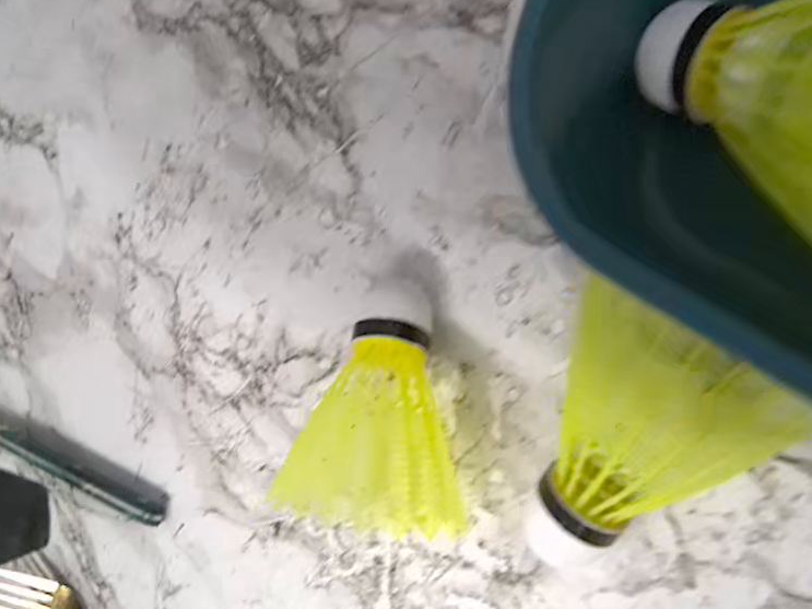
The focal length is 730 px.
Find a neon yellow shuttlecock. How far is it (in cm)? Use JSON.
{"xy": [368, 470], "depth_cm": 21.5}
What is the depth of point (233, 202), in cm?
31.3
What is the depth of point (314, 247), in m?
0.289
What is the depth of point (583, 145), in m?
0.182
